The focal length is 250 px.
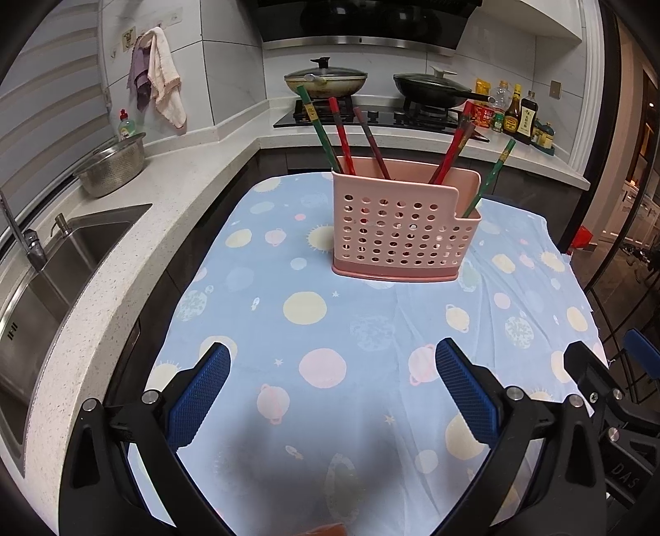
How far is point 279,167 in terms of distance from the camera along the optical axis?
0.76 metres

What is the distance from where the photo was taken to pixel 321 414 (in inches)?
8.57

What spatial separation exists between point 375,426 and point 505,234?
43.2 centimetres

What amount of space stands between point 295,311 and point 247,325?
2.46 inches

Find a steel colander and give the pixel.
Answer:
(114, 167)

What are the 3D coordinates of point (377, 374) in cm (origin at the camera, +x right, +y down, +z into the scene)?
(4.9, 11.2, 24.7)

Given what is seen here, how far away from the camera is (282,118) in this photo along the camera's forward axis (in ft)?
2.70

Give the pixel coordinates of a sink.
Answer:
(54, 264)

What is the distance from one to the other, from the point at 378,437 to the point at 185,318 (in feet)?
0.90

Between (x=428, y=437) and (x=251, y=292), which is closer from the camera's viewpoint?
(x=428, y=437)

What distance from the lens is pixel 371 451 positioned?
189 millimetres

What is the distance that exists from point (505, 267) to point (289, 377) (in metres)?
0.37

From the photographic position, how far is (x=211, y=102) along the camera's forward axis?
599 millimetres

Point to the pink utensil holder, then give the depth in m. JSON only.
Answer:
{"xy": [401, 231], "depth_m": 0.285}

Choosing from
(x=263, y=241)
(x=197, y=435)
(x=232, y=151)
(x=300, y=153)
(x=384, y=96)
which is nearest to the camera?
(x=197, y=435)

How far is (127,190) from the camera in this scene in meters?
0.49

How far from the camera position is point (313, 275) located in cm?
34.8

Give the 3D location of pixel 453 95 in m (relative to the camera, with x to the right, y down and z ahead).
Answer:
(0.439, -0.614, 0.670)

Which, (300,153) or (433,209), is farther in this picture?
(300,153)

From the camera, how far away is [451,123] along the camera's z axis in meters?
0.79
